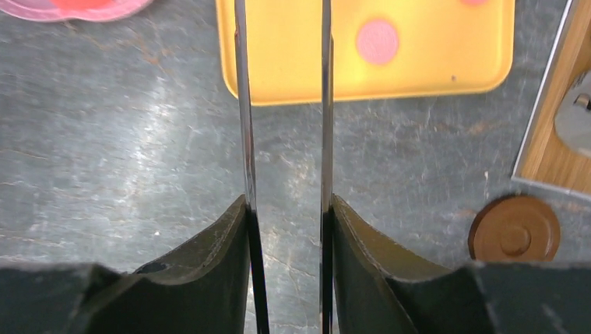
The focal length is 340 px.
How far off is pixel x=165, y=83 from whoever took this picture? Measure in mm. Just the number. 342
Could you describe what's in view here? Two dark gripper fingers with long, thin strips reach over a grey speckled surface. A yellow-orange tray with pink round shapes in it is at the top, and part of something pink and rounded is in the top left corner. On the right are a wooden-looking item with a grey disc on it and a round brown object.
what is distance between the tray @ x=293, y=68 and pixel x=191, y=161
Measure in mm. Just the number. 146
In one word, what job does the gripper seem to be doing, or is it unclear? Unclear
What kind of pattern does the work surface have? It is dark grey and covered in small, pale, scattered speckles.
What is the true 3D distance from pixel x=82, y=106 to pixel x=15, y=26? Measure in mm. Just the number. 94
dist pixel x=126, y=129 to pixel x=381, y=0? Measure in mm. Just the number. 297
